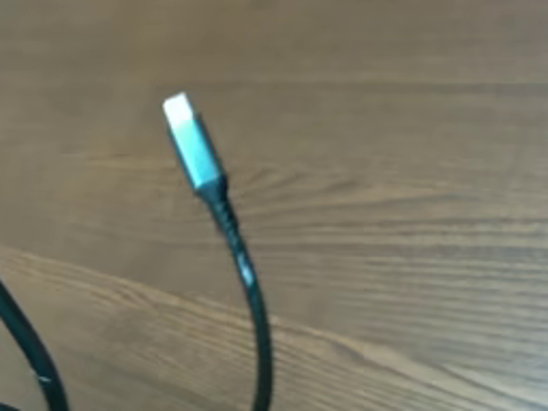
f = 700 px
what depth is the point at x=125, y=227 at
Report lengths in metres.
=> 0.636 metres
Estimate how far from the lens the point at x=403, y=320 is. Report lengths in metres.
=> 0.471 metres
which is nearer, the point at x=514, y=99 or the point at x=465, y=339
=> The point at x=465, y=339
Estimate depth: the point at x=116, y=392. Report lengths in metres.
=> 0.548 metres
